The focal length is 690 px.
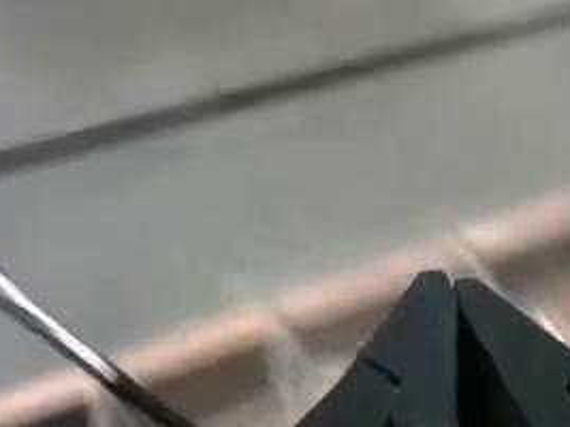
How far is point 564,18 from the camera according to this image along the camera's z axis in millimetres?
1726

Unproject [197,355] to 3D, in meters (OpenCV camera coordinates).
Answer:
(-0.032, 0.054, 0.276)

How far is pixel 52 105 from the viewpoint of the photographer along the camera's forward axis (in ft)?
5.392

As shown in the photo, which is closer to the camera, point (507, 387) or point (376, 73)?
point (507, 387)

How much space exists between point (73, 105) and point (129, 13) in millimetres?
347

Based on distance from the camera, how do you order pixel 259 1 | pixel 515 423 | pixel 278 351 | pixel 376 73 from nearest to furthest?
1. pixel 515 423
2. pixel 278 351
3. pixel 376 73
4. pixel 259 1

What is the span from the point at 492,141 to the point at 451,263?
1.257 metres

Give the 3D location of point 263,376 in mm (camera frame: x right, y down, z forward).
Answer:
(-7, 64, 278)

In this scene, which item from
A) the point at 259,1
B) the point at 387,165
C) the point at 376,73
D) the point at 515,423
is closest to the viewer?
the point at 515,423

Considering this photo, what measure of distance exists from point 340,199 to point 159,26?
0.733m

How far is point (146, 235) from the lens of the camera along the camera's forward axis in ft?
4.566

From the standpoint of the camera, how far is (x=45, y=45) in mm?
1780

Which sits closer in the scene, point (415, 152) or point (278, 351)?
point (278, 351)

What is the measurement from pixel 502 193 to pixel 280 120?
0.517 m

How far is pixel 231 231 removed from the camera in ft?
4.530

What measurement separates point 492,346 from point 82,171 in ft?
4.920

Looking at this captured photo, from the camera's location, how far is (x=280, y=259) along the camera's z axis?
1.331m

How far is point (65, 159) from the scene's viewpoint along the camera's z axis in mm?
1535

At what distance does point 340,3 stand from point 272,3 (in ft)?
0.591

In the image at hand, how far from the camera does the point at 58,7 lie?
6.169 feet

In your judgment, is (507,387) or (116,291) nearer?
(507,387)

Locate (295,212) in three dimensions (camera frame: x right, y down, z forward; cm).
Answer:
(2.6, -0.3, 139.7)

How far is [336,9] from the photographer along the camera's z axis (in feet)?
5.906
